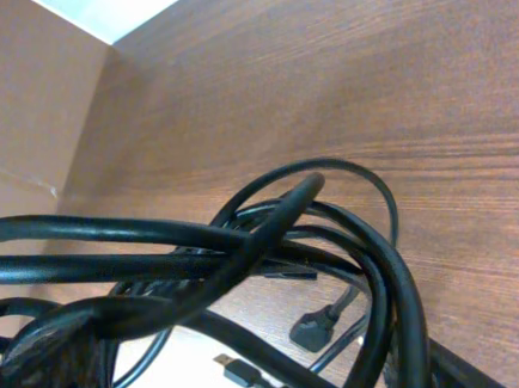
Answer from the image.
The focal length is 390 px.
Given the gripper's current pointing direction, how far ahead of the fingertips is the small plug near (311, 333) (mm)? Tell me briefly. About 182 mm.
How far is the small plug near (311, 333) displaced sideways from the gripper fingers (mm)? Tell me briefly. Something like 56 mm to the right.
